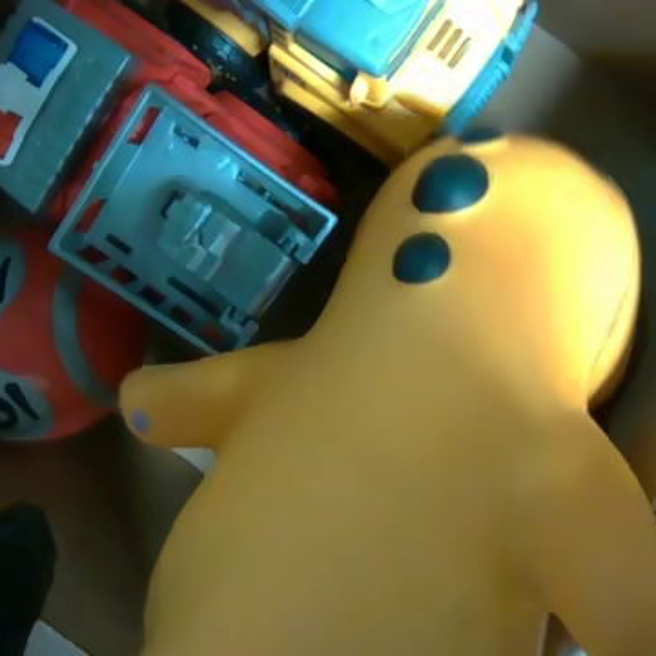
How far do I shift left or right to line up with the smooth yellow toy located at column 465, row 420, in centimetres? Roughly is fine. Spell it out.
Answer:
Two centimetres to the right
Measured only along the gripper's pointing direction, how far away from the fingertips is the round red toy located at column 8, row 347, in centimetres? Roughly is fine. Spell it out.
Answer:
Five centimetres
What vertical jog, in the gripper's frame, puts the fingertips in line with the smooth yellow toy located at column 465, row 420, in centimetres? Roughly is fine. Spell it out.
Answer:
Two centimetres up
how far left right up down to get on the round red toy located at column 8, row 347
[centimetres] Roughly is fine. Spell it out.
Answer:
Seven centimetres to the left and one centimetre up
